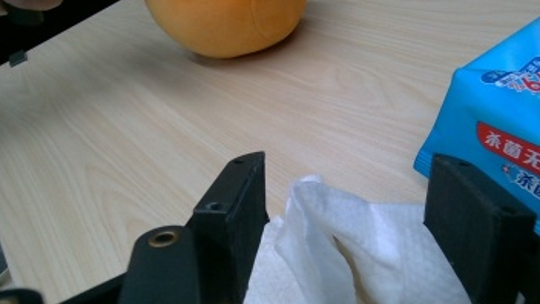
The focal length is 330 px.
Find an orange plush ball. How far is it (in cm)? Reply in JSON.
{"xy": [227, 9], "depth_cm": 25.2}
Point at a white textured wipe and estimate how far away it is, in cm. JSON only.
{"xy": [424, 294], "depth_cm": 12.0}
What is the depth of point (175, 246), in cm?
6.4
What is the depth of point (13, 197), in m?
0.256
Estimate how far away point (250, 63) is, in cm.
30.4
